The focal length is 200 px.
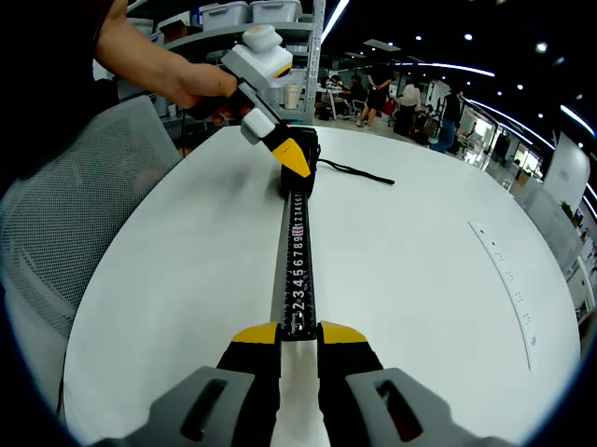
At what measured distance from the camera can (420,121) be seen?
3546 millimetres

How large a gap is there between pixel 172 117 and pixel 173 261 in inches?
53.96

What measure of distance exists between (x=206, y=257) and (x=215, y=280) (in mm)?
32

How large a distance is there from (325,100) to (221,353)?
480.5 cm

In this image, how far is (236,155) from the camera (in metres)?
0.377

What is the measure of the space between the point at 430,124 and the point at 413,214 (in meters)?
5.027

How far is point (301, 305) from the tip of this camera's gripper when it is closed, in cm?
1.0

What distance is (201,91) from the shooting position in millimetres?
173

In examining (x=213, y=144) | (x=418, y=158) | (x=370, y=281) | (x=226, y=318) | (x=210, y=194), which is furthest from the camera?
(x=418, y=158)

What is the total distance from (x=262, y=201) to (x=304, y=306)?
0.175m

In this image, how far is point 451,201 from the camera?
32.4 cm

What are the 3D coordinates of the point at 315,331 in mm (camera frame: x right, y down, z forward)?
(10, 67, 115)

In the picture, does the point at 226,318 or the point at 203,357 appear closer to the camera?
the point at 203,357

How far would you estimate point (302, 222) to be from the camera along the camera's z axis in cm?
20.3

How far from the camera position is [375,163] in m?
0.400

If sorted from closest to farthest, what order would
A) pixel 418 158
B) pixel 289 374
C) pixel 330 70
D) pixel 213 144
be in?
pixel 289 374
pixel 213 144
pixel 418 158
pixel 330 70

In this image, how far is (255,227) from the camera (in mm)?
230

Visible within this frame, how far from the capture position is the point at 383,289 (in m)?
0.180

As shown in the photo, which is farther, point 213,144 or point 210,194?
point 213,144

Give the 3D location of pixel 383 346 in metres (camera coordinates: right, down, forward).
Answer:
(0.072, 0.102, 0.137)

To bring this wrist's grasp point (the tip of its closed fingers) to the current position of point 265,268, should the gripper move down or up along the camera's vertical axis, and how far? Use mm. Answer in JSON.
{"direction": "up", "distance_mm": 23}

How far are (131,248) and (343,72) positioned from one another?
584.2cm

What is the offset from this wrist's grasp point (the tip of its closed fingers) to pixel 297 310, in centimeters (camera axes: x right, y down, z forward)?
(-0.6, -0.6, 0.2)

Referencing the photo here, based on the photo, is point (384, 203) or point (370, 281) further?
point (384, 203)

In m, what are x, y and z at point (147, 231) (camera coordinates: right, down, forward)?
(-0.207, 0.003, 0.210)

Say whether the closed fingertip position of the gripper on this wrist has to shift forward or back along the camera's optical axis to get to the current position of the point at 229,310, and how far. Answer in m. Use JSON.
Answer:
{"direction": "forward", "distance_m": 0.029}

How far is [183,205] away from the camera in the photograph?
0.252 meters
